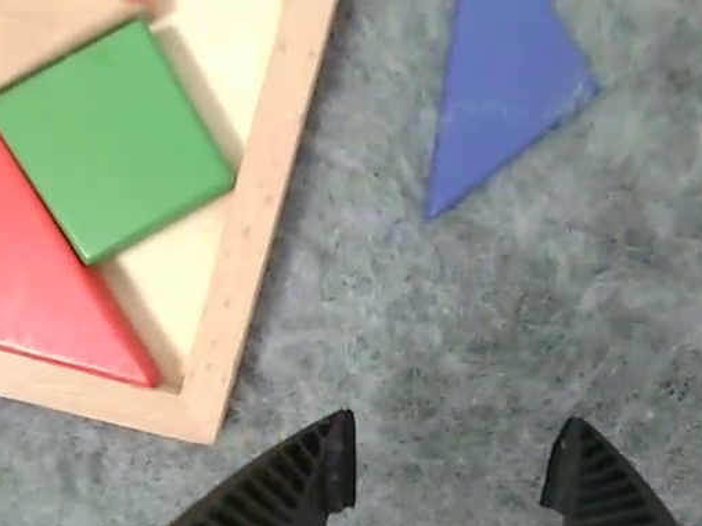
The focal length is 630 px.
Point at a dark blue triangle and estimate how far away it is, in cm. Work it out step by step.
Location: (504, 82)
Edges: (442, 102), (563, 120)
Span in pixels = sqrt((563 - 442)^2 + (120 - 102)^2) = 122 px
Actual span: about 2.8 cm
Distance from the camera = focal length * actual span / span in pixels = 630 * 2.8 / 122 = 14.5 cm
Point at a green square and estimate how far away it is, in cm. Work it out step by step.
Location: (108, 139)
Edges: (36, 188), (188, 97)
Span in pixels = sqrt((188 - 36)^2 + (188 - 97)^2) = 177 px
Actual span: about 3.6 cm
Distance from the camera = focal length * actual span / span in pixels = 630 * 3.6 / 177 = 12.8 cm
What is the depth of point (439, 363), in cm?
15.5
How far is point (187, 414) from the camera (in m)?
0.141
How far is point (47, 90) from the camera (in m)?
0.128
